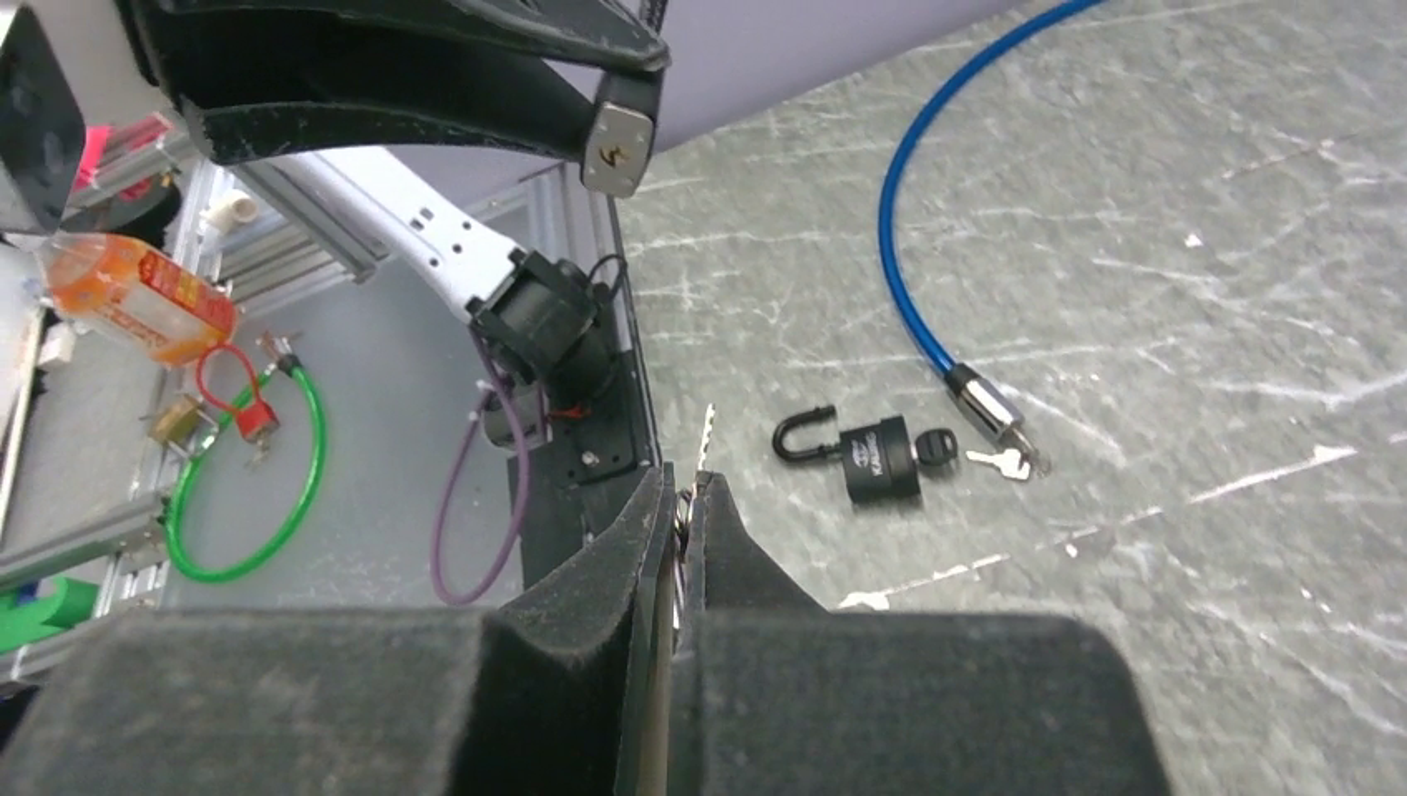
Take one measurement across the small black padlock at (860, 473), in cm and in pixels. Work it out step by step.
Actual size ≈ 5.3 cm
Edge pixels: (856, 503), (867, 427)
Size in the image = √((867 − 856)² + (503 − 427)²) = 77 px
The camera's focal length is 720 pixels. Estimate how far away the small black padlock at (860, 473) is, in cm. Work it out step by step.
Depth = focal length × actual size ÷ size in the image = 720 × 5.3 ÷ 77 = 49.6 cm
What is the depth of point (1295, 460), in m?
0.44
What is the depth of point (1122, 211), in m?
0.56
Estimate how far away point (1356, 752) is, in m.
0.37
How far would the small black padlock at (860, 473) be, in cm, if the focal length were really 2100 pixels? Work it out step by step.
Depth = focal length × actual size ÷ size in the image = 2100 × 5.3 ÷ 77 = 144.5 cm
